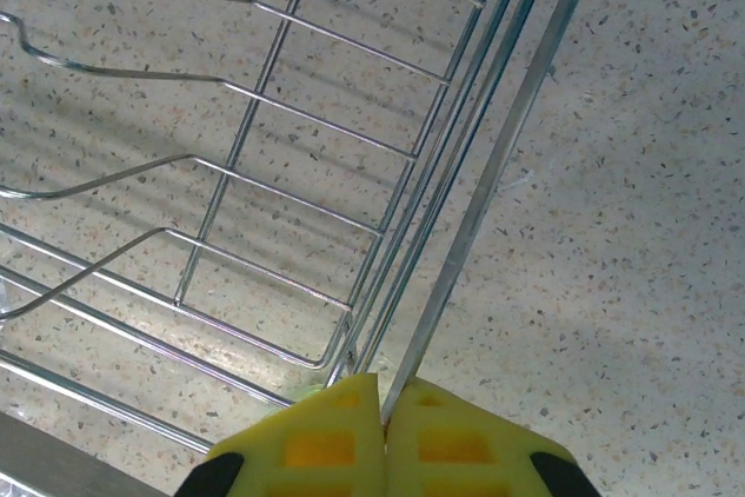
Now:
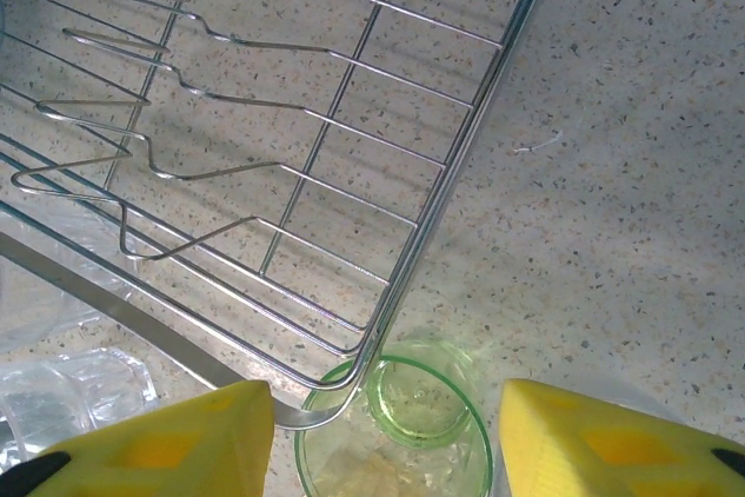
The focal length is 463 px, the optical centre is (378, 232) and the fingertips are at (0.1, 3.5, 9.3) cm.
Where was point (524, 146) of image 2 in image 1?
[488, 186]
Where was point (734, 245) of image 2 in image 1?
[704, 308]
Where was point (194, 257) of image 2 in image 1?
[77, 288]
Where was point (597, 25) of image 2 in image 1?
[579, 45]
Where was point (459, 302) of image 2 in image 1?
[406, 364]
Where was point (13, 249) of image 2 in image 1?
out of view
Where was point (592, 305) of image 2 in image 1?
[554, 370]
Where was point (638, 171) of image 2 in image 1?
[613, 222]
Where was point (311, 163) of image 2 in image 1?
[235, 157]
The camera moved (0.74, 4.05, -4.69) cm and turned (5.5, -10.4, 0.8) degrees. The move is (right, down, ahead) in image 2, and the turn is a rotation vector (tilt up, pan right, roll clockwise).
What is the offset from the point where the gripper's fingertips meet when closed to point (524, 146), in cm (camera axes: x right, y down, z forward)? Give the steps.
Same point in image 1: (488, 186)
Lens distortion: small
Corrected for the turn = (488, 186) rotated by (-5.5, 10.4, -0.8) degrees = (581, 227)
Shift in y = 227 − 146 = 81 px
Pixels from centre = 227 − 232 = -5 px
Depth = (focal length × move down − pixels from centre × move ahead) / shift = (463 × 4.05 − (-5) × (-4.69)) / 81 = (1875.15 − 23.45) / 81 = 1851.7 / 81 = 22.9 cm
Right of the camera = (x − centre x) × depth / focal length = (524 − 378) × 22.9 / 463 = 7.2 cm
Down from the camera = (y − centre y) × depth / focal length = (146 − 232) × 22.9 / 463 = -4.3 cm
From the fingertips = (right, down, depth) − fingertips = (7.2, -4.3, 22.9) − (0.1, 3.5, 9.3) = (7.1, -7.8, 13.6) cm
Would closing now pinch that exact spot? no
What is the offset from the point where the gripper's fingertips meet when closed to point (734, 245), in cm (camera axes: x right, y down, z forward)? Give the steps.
Same point in image 1: (704, 308)
Lens distortion: small
Corrected for the turn = (704, 308) rotated by (-5.5, 10.4, -0.8) degrees = (862, 366)
Shift in x = 862 − 734 = 128 px
Pixels from centre = 862 − 378 = 484 px
Depth = (focal length × move right − pixels from centre × move ahead) / shift = (463 × 0.74 − 484 × (-4.69)) / 128 = (342.62 − (-2269.96)) / 128 = 2612.58 / 128 = 20.4 cm
Right of the camera ≈ 16.0 cm
Down from the camera ≈ 0.6 cm
From the fingertips = (right, down, depth) − fingertips = (16.0, 0.6, 20.4) − (0.1, 3.5, 9.3) = (15.9, -2.9, 11.1) cm
Would closing now pinch that exact spot? no
